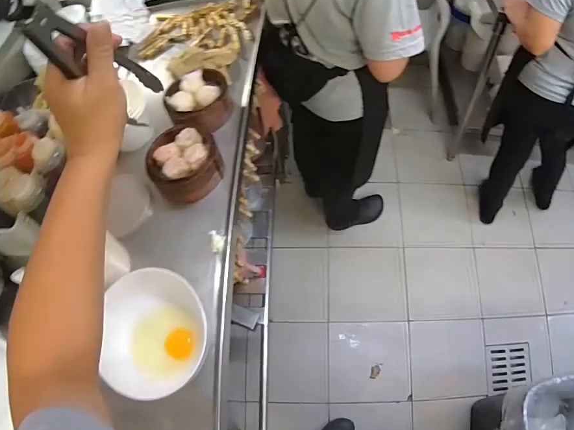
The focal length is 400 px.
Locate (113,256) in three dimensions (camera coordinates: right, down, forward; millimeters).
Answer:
(-299, 63, 639)

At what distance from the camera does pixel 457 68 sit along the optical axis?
1707 mm

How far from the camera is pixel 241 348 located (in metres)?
1.450

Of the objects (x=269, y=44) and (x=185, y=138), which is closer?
(x=185, y=138)

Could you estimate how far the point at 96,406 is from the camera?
335 millimetres

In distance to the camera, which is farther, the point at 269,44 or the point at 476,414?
the point at 476,414

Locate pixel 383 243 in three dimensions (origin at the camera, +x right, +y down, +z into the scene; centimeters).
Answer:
(39.3, 11.6, 159.7)

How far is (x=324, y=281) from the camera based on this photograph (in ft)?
5.060

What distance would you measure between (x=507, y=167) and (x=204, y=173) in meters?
1.132

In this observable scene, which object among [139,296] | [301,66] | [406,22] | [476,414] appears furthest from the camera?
[476,414]

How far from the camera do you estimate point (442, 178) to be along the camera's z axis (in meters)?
1.712

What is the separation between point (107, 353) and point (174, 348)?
10.7cm

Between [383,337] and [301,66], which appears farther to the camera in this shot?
[383,337]

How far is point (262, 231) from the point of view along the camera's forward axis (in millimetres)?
1340

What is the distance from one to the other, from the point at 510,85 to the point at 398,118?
914mm

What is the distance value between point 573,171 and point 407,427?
59.93 inches

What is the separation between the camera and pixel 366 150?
1.160m

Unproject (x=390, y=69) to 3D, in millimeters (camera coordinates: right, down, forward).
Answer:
(207, -311, 782)

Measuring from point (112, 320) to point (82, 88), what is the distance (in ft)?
1.219

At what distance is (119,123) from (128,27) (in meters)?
0.826

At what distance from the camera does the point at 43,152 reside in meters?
0.581

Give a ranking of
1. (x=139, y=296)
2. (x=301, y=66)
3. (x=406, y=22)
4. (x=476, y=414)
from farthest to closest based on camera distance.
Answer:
(x=476, y=414)
(x=301, y=66)
(x=406, y=22)
(x=139, y=296)

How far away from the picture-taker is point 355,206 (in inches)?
59.65
